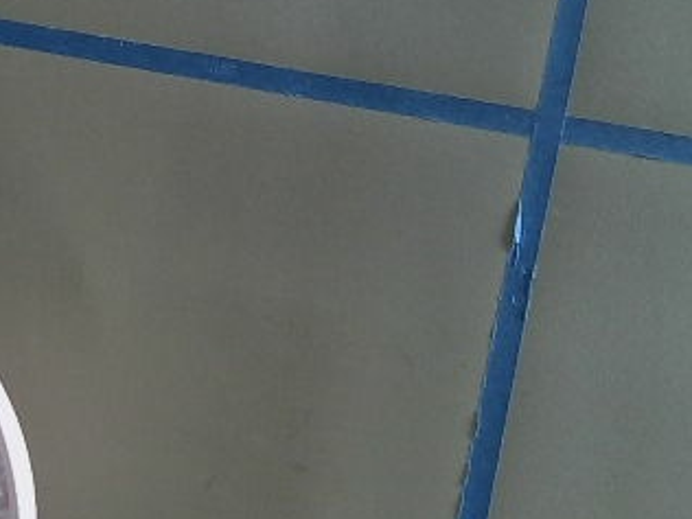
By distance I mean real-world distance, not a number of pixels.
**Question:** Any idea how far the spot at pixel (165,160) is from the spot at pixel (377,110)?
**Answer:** 8.2 centimetres

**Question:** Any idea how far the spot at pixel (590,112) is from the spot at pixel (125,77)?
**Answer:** 17.3 centimetres

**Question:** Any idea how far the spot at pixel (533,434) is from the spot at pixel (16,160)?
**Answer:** 21.7 centimetres

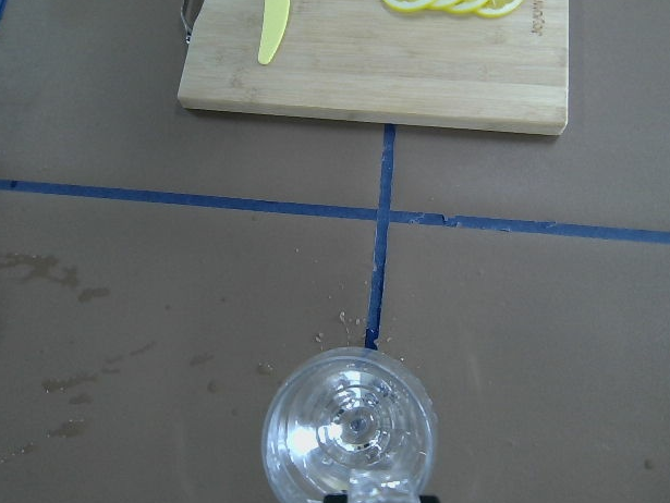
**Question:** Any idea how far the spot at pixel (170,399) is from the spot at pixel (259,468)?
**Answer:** 8.7 centimetres

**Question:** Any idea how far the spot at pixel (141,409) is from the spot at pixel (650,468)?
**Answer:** 37.4 centimetres

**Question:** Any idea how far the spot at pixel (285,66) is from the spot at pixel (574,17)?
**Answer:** 26.1 centimetres

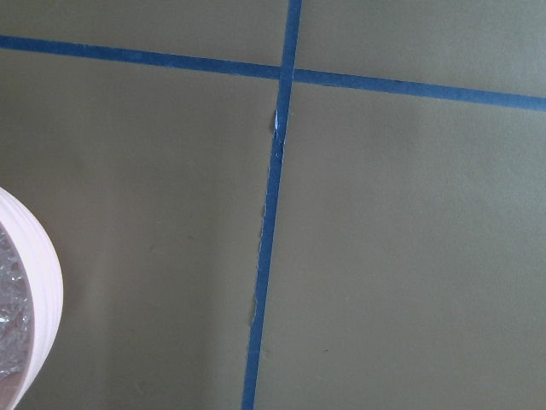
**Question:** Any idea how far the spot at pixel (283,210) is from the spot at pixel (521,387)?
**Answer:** 25.4 centimetres

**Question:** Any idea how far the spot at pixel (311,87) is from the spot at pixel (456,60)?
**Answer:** 11.8 centimetres

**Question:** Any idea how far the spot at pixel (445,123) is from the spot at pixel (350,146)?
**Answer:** 7.9 centimetres

